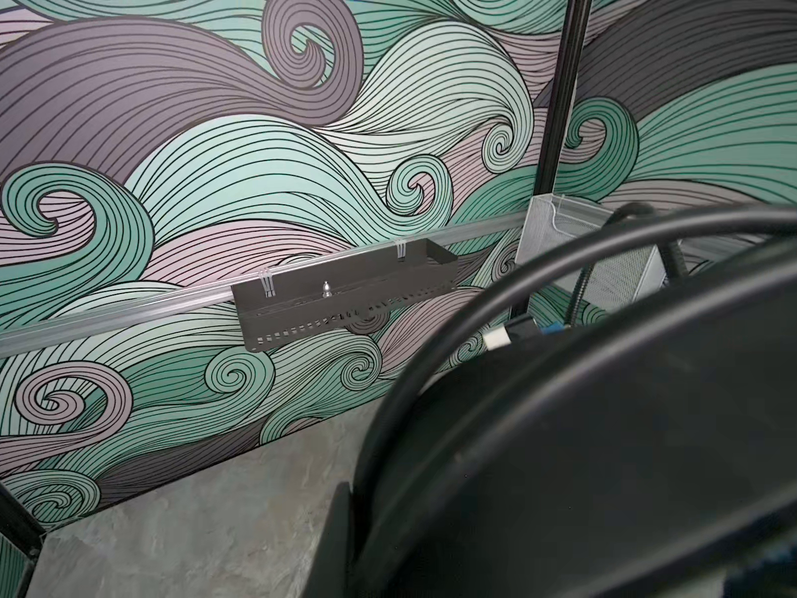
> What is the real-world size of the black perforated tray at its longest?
I make the black perforated tray about 15.1 inches.
